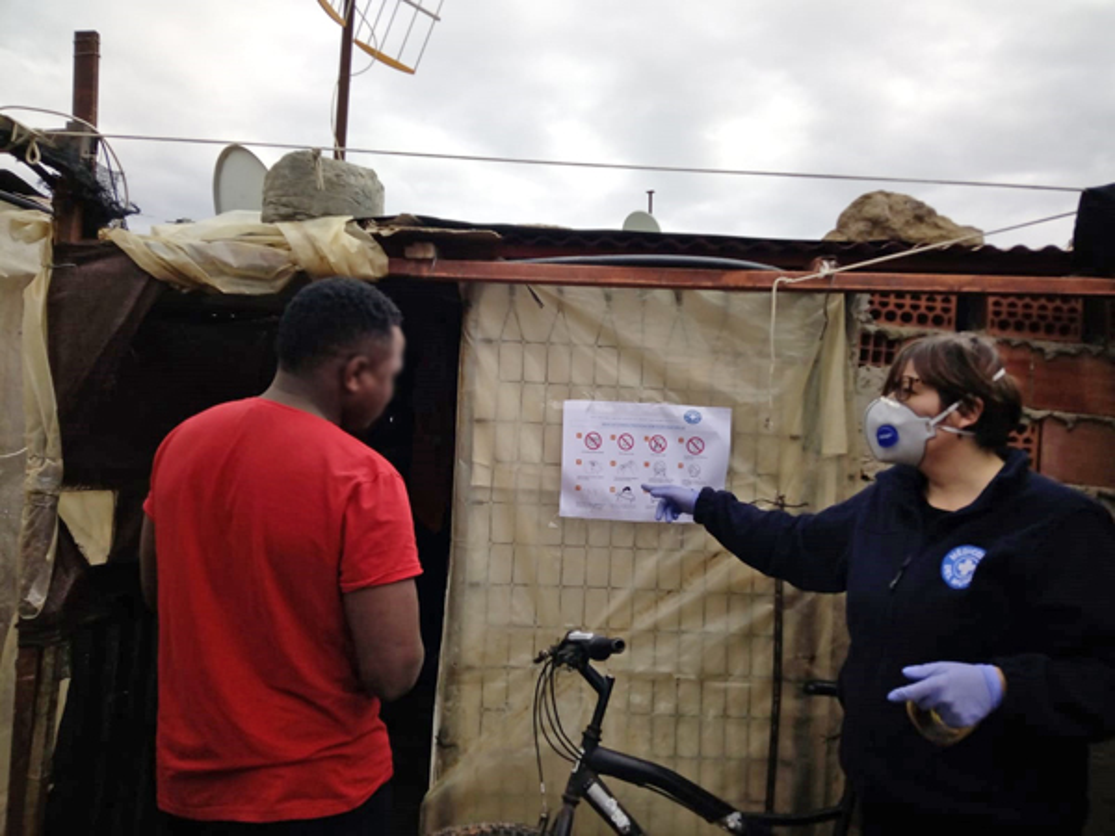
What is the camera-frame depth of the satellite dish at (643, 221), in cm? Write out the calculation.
Edge pixels: (622, 226), (660, 228)
Real size across the view ≈ 30.3 cm
Apparent size = sqrt((660 - 622)^2 + (228 - 226)^2) = 38 px
Focal length ≈ 720 px
Depth = focal length * real size / apparent size = 720 * 30.3 / 38 = 574.1 cm
